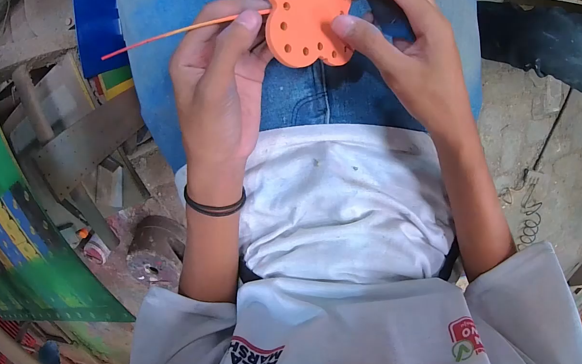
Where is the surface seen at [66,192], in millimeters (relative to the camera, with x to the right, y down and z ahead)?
(-364, 11, 377)

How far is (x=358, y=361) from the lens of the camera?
0.172 metres

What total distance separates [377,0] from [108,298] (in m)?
0.423

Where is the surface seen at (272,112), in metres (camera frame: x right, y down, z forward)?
(-0.017, -0.063, 0.265)

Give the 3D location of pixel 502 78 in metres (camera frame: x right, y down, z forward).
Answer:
(0.685, -0.358, 0.753)

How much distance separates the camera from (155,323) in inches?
10.19

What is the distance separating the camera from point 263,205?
0.894 ft

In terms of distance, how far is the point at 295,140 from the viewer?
268 millimetres

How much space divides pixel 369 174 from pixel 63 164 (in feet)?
1.496

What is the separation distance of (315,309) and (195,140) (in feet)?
0.574

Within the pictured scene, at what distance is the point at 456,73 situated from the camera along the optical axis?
163mm

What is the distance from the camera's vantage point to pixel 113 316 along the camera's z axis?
0.325 meters

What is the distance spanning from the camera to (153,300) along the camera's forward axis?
267mm

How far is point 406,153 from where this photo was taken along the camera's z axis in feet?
0.912

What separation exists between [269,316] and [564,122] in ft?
4.226

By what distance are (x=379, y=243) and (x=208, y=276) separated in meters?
0.168

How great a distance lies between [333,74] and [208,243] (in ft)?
0.612

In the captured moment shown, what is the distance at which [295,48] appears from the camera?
161 millimetres
